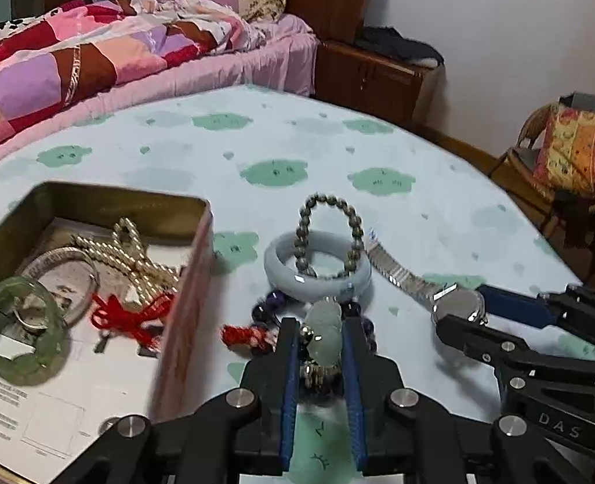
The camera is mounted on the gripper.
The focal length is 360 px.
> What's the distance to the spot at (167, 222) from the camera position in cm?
24.2 cm
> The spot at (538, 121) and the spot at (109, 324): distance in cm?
133.2 cm
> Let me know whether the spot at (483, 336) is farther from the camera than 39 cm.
no
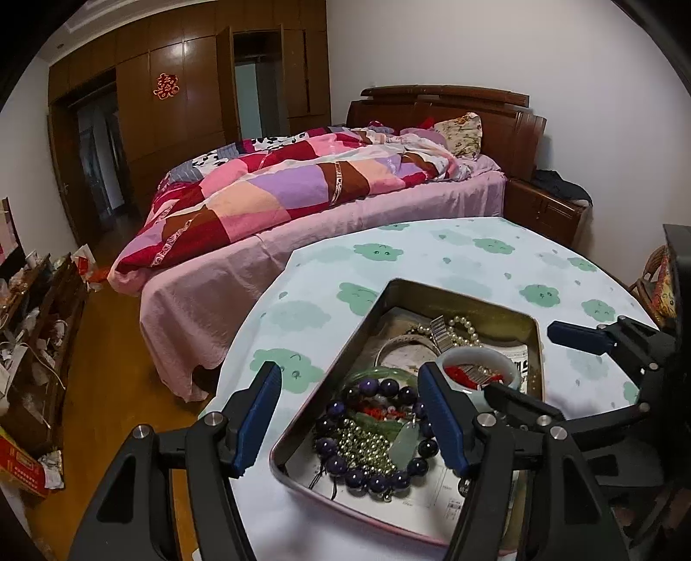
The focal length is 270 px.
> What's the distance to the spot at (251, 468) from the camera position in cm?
14.5 cm
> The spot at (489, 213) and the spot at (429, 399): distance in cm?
156.2 cm
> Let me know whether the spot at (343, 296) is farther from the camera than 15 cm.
yes
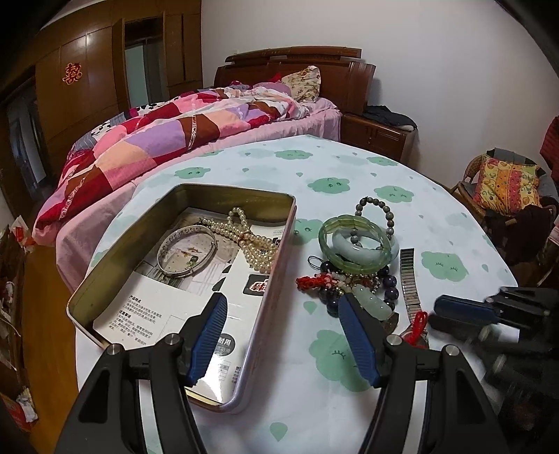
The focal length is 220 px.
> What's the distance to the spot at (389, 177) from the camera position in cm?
33.6 cm
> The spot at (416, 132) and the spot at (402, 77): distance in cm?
49.8 cm
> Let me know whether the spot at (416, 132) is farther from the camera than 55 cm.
yes
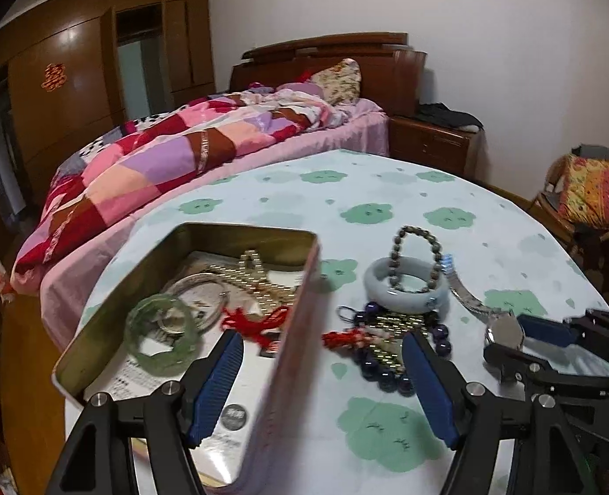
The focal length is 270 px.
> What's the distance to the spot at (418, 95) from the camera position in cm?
143.4 cm
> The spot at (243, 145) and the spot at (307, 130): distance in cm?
38.2 cm
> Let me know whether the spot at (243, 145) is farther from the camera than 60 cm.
yes
